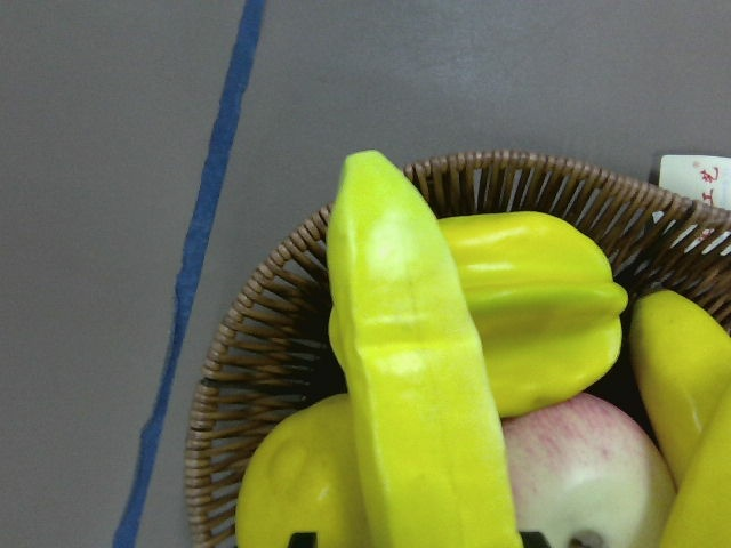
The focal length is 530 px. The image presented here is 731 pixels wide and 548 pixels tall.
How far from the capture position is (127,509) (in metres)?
0.236

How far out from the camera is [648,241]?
20.5cm

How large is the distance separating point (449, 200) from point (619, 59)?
11.5 centimetres

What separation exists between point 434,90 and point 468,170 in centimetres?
6.4

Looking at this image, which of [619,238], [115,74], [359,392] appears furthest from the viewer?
[115,74]

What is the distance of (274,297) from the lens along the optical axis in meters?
0.201

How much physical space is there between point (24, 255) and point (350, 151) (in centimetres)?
15.2

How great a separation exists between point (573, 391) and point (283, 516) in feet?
0.338

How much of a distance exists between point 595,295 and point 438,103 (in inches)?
4.52

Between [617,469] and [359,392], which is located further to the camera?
[617,469]

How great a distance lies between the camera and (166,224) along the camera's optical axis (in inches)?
9.25

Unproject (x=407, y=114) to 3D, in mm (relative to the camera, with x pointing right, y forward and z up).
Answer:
(18, 236, 70)

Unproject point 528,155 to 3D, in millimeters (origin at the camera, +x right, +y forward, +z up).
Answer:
(58, 190, 42)

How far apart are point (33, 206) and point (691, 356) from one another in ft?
0.882

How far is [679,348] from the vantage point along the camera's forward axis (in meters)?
0.179

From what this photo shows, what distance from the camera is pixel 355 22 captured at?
235 millimetres

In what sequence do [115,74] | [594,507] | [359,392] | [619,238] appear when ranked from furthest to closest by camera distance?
[115,74] > [619,238] > [594,507] > [359,392]

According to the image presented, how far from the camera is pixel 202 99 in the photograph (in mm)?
235

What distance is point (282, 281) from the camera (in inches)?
7.86

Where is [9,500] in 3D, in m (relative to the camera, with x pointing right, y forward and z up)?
(-0.160, 0.235, -0.102)

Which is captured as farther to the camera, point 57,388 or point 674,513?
point 57,388

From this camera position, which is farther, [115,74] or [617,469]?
[115,74]

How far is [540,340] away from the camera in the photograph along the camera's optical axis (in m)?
0.173
